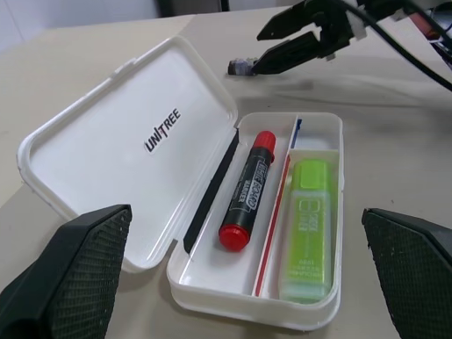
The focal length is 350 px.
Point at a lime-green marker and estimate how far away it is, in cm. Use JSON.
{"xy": [306, 277], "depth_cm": 17.3}
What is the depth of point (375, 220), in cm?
9.8
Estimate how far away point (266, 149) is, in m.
0.26
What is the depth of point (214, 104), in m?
0.30
